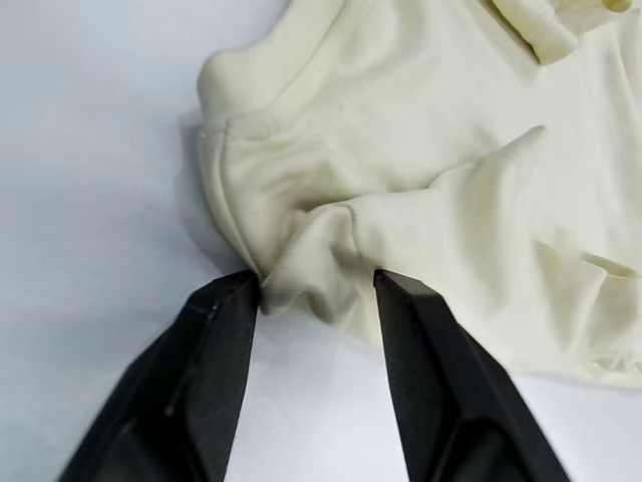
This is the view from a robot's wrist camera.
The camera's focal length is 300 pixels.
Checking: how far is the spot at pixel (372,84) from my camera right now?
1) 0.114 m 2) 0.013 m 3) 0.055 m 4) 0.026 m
1)

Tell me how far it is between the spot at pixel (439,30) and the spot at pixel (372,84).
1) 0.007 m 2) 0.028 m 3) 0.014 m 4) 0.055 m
4)

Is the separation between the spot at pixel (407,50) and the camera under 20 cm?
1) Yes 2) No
1)

